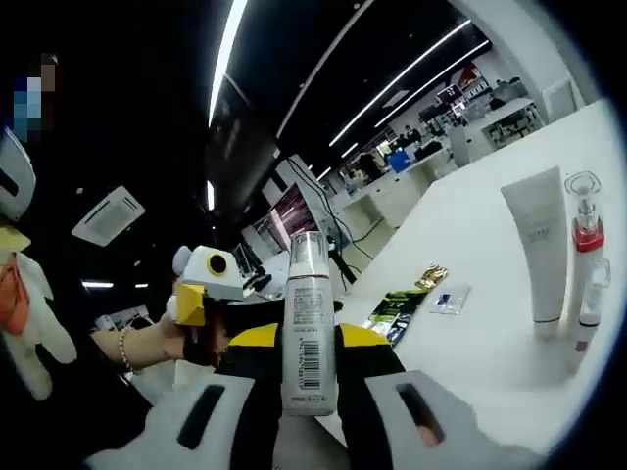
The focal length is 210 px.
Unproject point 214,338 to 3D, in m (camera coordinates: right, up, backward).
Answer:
(-0.109, -0.115, -0.195)

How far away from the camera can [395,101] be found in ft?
14.951

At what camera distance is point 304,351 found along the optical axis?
3.63 inches

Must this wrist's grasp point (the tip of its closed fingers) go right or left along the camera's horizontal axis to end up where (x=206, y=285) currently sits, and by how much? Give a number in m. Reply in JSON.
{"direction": "left", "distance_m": 0.126}

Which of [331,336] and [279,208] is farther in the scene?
[279,208]

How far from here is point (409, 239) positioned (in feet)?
2.104

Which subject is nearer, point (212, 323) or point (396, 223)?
point (212, 323)

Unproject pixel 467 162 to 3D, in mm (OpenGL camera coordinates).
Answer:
(1477, 696, -1441)

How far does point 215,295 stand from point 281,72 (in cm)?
302.6

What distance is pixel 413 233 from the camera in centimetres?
65.7

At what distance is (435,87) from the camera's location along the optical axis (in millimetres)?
3695

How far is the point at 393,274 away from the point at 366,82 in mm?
4597

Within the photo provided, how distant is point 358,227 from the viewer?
12.386ft

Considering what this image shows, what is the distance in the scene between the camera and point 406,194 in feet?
8.407

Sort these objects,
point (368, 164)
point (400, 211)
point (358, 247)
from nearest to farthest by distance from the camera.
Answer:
point (400, 211)
point (358, 247)
point (368, 164)

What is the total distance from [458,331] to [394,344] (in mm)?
116

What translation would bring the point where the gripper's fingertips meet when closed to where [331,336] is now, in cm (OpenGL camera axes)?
(0.0, 0.2, 2.7)

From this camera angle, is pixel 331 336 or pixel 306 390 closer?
pixel 306 390

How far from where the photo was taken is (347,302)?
56.6 centimetres

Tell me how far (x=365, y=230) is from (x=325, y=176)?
7.737 feet

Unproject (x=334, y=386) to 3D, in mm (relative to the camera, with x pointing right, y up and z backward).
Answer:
(12, -74, -82)

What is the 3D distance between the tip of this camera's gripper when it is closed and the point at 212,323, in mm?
144

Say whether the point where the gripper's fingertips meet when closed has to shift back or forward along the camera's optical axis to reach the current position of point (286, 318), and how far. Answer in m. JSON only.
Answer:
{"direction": "back", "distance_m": 0.020}

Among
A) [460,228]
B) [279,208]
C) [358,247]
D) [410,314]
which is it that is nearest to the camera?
[410,314]

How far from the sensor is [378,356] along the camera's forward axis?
73 millimetres

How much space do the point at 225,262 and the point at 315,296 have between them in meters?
0.159

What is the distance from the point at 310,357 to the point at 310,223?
2.041ft
